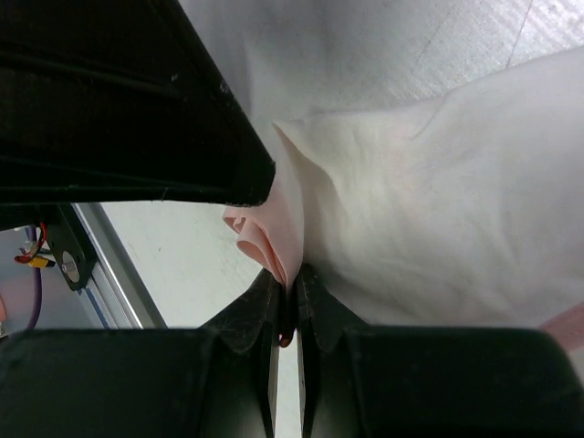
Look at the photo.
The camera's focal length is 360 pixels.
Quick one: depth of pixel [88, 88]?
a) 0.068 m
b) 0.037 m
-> a
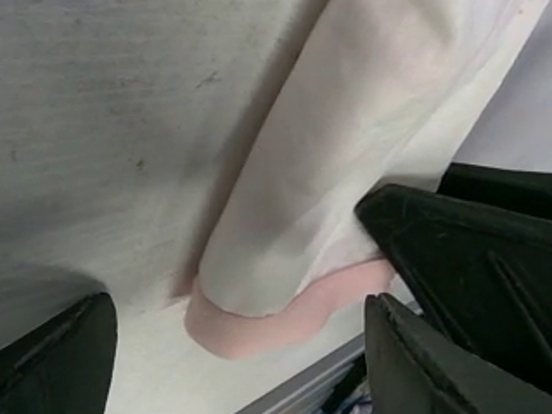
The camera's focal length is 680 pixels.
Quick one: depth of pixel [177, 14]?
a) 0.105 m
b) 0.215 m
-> a
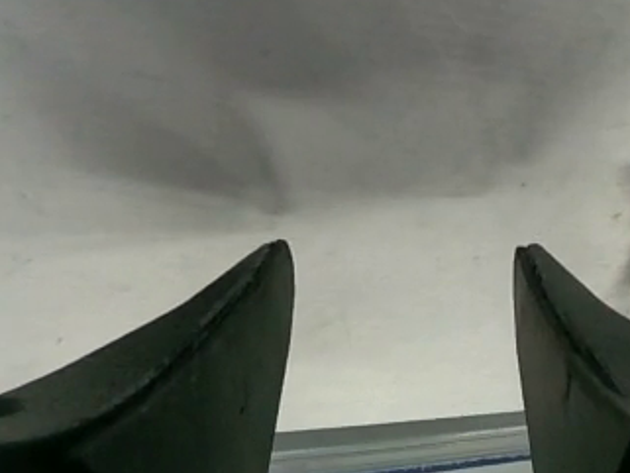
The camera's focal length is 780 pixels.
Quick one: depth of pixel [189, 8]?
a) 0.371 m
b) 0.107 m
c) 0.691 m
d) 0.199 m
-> b
